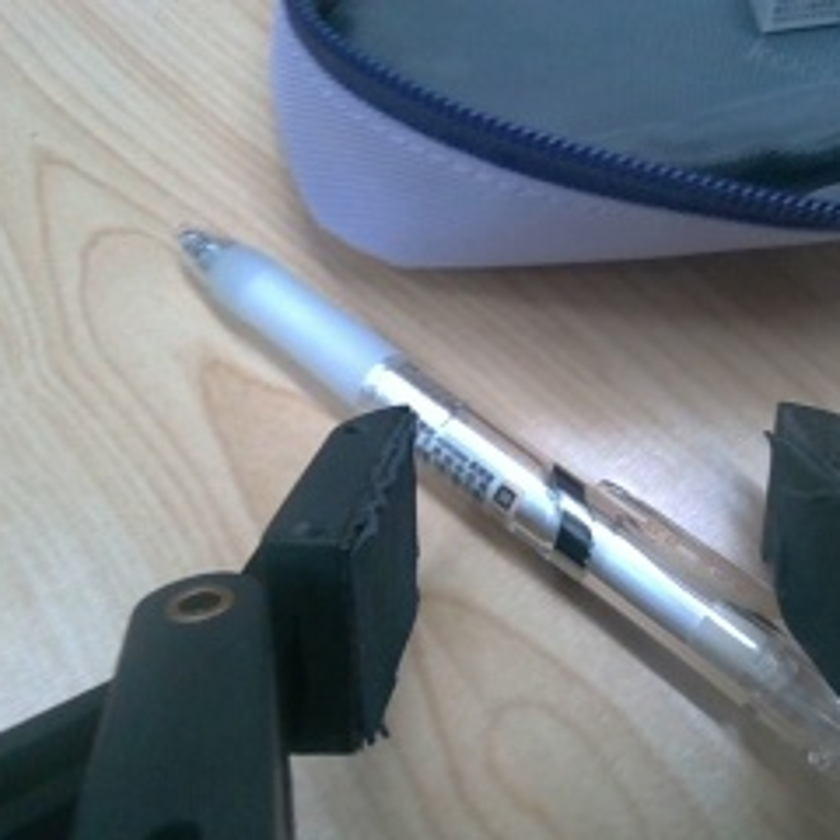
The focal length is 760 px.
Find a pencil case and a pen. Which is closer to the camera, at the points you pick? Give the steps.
Pencil case: pixel (722, 141), depth ≈ 12.9 cm
Pen: pixel (586, 526), depth ≈ 10.4 cm
Depths: 10.4 < 12.9
Closer to the camera: pen
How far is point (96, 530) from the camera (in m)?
0.117
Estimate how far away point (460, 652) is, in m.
0.103
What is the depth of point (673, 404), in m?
0.120
